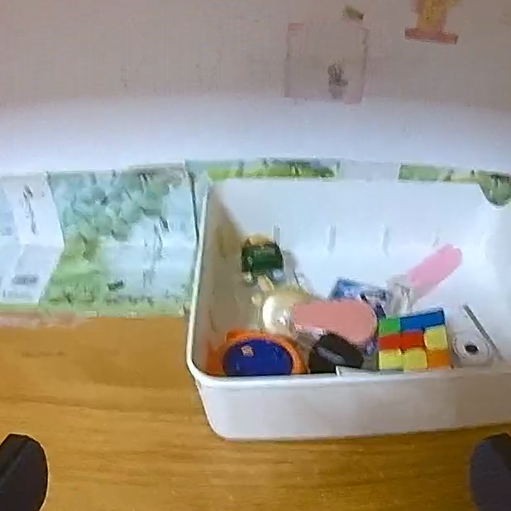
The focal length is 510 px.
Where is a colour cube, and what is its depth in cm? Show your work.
Position in the image: (414, 342)
Opposite edges: (378, 346), (448, 338)
Span in the image = √((448 − 378)² + (346 − 338)²) = 70 px
Real span ≈ 5.4 cm
Distance = focal length × real span / span in the image = 510 × 5.4 / 70 = 39.3 cm
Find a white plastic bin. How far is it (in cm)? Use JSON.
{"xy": [368, 231], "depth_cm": 52.0}
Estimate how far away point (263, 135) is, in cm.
46.5
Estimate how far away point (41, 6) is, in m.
0.374
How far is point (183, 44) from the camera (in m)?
0.406
